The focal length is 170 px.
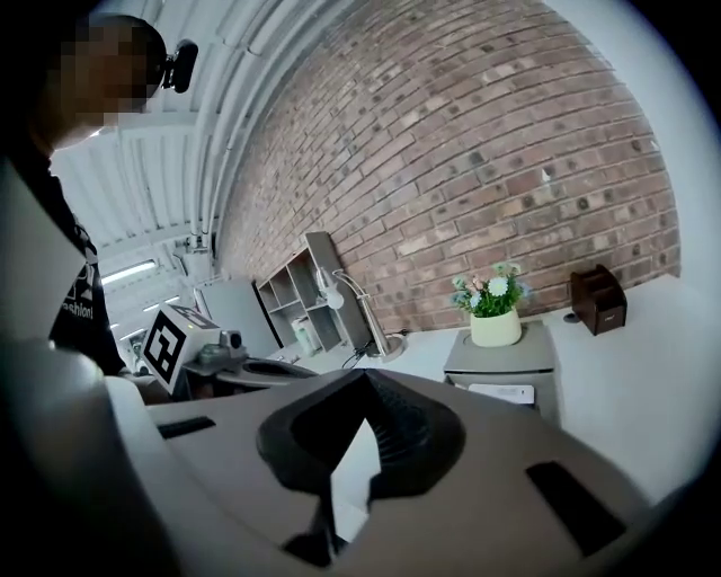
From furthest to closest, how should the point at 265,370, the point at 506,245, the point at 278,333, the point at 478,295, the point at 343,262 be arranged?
1. the point at 278,333
2. the point at 343,262
3. the point at 506,245
4. the point at 478,295
5. the point at 265,370

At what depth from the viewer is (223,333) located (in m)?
0.16

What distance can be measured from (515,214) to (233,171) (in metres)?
2.31

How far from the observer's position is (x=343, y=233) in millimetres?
773

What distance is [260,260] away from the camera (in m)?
1.43

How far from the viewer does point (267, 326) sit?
160.9 cm

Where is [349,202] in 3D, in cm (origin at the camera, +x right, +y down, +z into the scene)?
(-6.4, -37.2, 69.3)

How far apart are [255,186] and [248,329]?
130.3cm

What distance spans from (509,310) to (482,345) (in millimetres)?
108

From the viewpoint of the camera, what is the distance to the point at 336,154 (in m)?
0.65

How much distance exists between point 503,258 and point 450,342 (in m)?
0.32

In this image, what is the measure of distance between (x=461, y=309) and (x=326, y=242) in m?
0.66

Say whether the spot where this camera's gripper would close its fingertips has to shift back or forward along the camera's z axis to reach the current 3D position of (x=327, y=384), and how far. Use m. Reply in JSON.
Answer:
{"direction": "back", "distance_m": 0.027}

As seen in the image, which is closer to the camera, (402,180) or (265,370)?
(265,370)

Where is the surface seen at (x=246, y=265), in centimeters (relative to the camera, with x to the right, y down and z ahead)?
(-137.4, -26.1, 173.9)

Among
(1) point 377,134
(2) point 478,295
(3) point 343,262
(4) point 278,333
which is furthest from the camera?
(4) point 278,333

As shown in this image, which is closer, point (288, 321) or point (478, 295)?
point (478, 295)

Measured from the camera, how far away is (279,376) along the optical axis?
0.482 feet

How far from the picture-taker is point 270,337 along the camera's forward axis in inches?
63.07

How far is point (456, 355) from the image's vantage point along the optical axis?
0.39 meters

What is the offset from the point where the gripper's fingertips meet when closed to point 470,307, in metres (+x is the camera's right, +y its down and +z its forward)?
(0.268, -0.005, 0.274)

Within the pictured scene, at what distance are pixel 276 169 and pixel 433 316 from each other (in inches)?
49.68

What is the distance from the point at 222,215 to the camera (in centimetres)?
193.1

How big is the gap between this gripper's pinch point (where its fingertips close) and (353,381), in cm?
1.4

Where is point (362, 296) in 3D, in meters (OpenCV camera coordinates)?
(-0.008, 0.033, 0.614)

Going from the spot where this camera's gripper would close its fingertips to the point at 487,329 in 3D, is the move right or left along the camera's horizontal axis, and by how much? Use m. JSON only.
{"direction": "right", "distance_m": 0.296}
